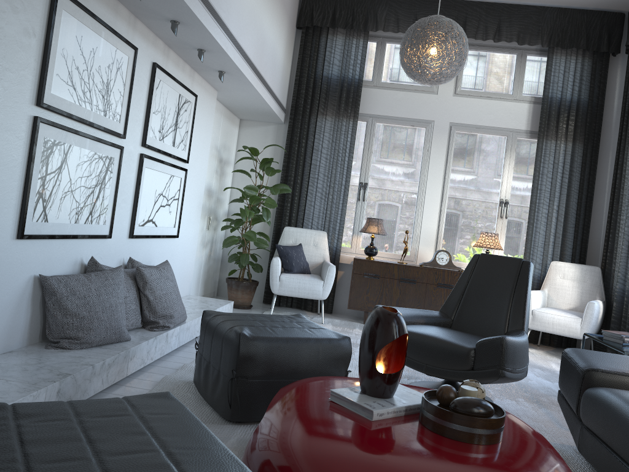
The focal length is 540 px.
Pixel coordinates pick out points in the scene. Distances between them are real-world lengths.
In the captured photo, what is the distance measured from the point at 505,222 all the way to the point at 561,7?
2.16 meters

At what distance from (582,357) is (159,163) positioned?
268 cm

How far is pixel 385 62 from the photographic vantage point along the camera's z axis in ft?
18.6

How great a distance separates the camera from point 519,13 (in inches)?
211

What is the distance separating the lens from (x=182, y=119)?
388 cm

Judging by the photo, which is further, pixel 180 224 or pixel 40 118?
pixel 180 224

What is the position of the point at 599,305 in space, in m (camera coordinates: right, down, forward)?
(2.39, 0.77, 4.57)

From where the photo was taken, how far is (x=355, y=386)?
1.92 metres

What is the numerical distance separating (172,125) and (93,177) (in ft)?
3.36

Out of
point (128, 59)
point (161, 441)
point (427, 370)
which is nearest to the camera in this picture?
point (161, 441)

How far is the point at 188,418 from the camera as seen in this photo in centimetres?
126

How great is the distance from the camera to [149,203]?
3510mm

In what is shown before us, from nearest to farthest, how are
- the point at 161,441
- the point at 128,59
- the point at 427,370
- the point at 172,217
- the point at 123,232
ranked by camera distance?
the point at 161,441, the point at 427,370, the point at 128,59, the point at 123,232, the point at 172,217

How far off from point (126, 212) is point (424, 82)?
2354mm

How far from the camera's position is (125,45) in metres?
2.95

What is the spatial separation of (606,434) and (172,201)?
117 inches

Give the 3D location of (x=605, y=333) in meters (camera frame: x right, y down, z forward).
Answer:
(1.72, 0.70, 3.21)

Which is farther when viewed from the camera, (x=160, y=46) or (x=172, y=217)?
(x=172, y=217)

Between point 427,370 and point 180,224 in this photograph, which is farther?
point 180,224

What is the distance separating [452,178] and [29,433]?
16.3 feet

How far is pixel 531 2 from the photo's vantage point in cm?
535

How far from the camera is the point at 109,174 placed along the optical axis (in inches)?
116

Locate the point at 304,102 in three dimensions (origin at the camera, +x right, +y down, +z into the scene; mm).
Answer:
(-105, -1154, 5620)
